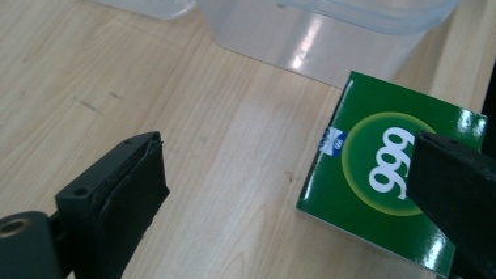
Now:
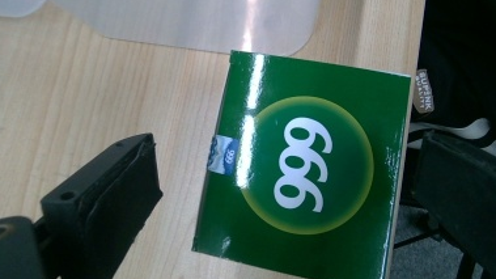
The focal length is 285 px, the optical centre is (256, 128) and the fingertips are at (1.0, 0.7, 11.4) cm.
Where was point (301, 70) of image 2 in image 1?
[402, 95]
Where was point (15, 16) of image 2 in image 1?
[158, 17]
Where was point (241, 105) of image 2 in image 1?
[353, 109]
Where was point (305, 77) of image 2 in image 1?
[405, 100]
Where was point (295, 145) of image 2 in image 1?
[391, 147]
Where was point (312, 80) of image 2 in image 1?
[409, 103]
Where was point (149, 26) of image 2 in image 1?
[260, 44]
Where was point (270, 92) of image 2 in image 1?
[376, 105]
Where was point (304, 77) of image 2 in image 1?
[404, 100]
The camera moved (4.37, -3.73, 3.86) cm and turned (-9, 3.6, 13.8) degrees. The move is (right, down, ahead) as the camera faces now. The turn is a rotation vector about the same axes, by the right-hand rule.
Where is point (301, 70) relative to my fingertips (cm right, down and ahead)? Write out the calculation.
Same point in image 1: (402, 95)
Lens distortion: small
With the camera's turn undone = (402, 95) rotated by (9, -3.6, -13.8) degrees = (368, 18)
Shift in x = 368 - 301 = 67 px
Pixels from centre = 368 - 256 = 112 px
Depth = (focal length × move right - pixels from centre × move ahead) / shift = (285 × 4.37 - 112 × 3.86) / 67 = (1245.45 - 432.32) / 67 = 813.13 / 67 = 12.1 cm
Right of the camera = (x - centre x) × depth / focal length = (301 - 256) × 12.1 / 285 = 1.9 cm
Down from the camera = (y - centre y) × depth / focal length = (70 - 128) × 12.1 / 285 = -2.5 cm
Offset = (right, down, depth) - fingertips = (1.9, -2.5, 12.1) - (1.0, 0.7, 11.4) = (0.9, -3.2, 0.7) cm
Would the fingertips close on that exact spot? no
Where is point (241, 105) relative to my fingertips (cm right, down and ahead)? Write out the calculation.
Same point in image 1: (353, 109)
Lens distortion: small
With the camera's turn undone = (353, 109) rotated by (9, -3.6, -13.8) degrees = (323, 43)
Shift in x = 323 - 241 = 82 px
Pixels from centre = 323 - 256 = 67 px
Depth = (focal length × move right - pixels from centre × move ahead) / shift = (285 × 4.37 - 67 × 3.86) / 82 = (1245.45 - 258.62) / 82 = 986.83 / 82 = 12.0 cm
Right of the camera = (x - centre x) × depth / focal length = (241 - 256) × 12.0 / 285 = -0.6 cm
Down from the camera = (y - centre y) × depth / focal length = (105 - 128) × 12.0 / 285 = -1.0 cm
Offset = (right, down, depth) - fingertips = (-0.6, -1.0, 12.0) - (1.0, 0.7, 11.4) = (-1.6, -1.7, 0.6) cm
Would the fingertips close on that exact spot? maybe
